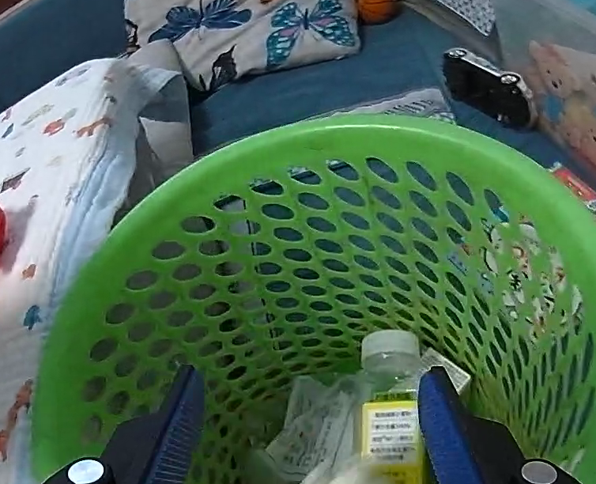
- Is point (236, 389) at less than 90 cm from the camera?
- yes
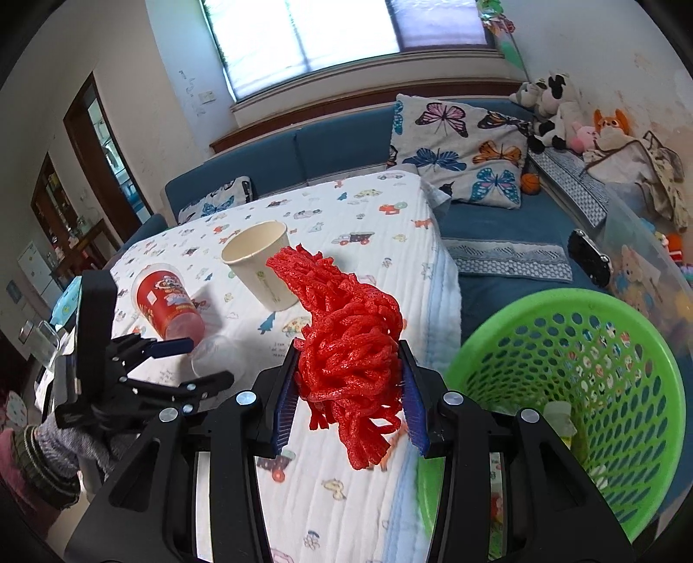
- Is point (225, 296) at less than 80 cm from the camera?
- yes
